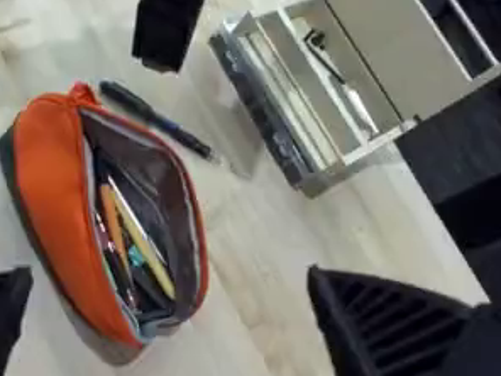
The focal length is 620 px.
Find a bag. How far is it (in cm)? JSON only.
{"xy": [97, 176], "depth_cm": 52.8}
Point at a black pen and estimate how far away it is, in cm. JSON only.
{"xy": [112, 88], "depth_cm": 60.3}
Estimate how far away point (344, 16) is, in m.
0.656
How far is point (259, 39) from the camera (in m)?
0.642
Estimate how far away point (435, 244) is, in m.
0.722
